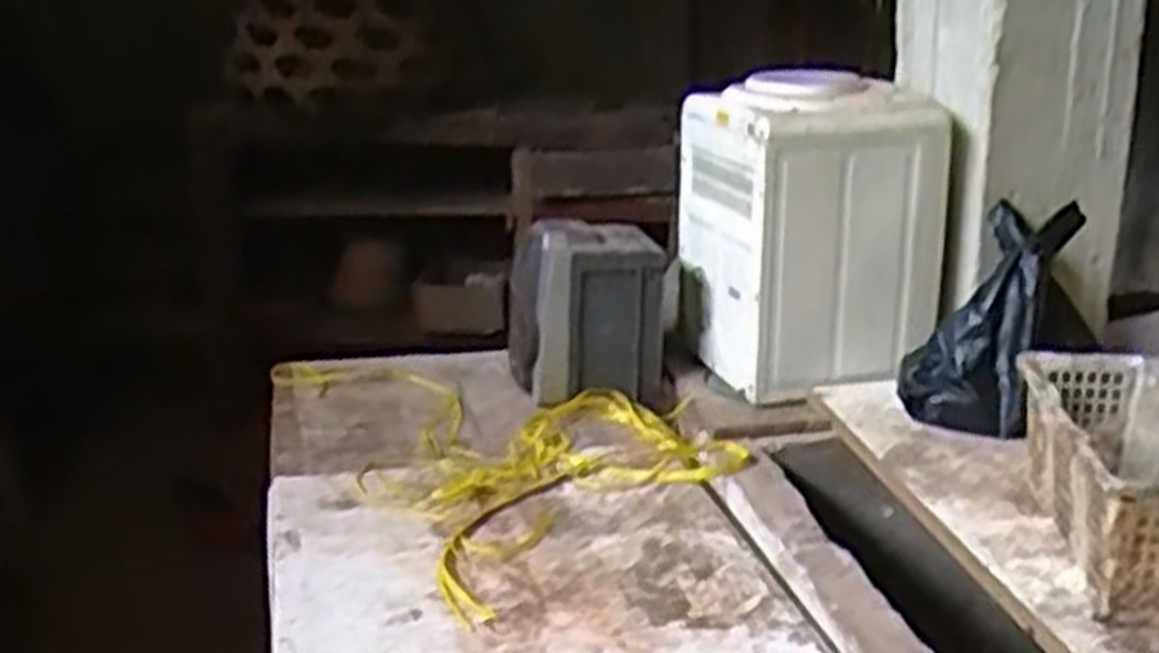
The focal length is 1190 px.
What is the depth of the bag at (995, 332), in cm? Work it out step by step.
Endpoints: (1076, 201), (941, 427)
Actual span ~ 35.1 cm
Span in pixels = sqrt((1076 - 941)**2 + (427 - 201)**2) = 263 px
Distance = focal length * actual span / span in pixels = 1190 * 35.1 / 263 = 158.8 cm
